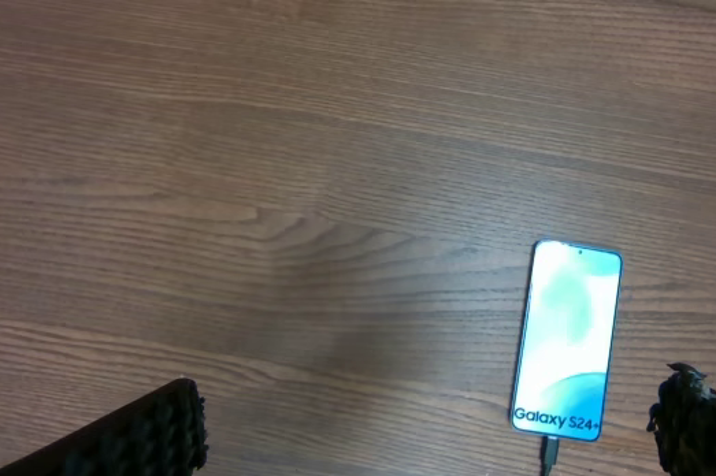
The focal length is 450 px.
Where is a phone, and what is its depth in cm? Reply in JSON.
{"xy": [560, 387], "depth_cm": 36.3}
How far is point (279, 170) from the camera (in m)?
0.38
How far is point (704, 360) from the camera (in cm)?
37.8
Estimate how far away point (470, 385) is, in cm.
36.8
